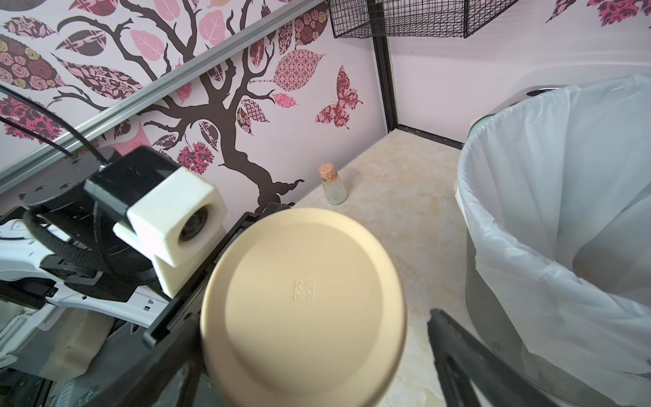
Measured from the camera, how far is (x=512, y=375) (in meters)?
0.061

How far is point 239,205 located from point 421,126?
648mm

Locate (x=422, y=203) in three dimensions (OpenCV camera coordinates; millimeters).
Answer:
(267, 18, 580)

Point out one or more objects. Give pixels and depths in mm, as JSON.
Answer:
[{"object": "lid", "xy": [302, 299], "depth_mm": 95}]

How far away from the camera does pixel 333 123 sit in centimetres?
76.7

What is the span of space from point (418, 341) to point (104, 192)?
46.1 centimetres

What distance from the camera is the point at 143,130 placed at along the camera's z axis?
530 mm

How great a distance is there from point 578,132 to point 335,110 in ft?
1.882

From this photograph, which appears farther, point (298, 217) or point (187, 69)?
point (187, 69)

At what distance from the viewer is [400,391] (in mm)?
357

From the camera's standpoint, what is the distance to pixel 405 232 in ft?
1.775

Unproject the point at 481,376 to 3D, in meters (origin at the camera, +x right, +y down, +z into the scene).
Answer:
(0.048, 0.049, 0.066)

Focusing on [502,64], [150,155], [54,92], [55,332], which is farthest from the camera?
[55,332]

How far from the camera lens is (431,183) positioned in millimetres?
613

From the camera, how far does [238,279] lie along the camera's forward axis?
100 millimetres

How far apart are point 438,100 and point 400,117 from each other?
165mm

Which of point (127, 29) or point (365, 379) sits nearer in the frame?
point (365, 379)

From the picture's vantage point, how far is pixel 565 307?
0.150 metres
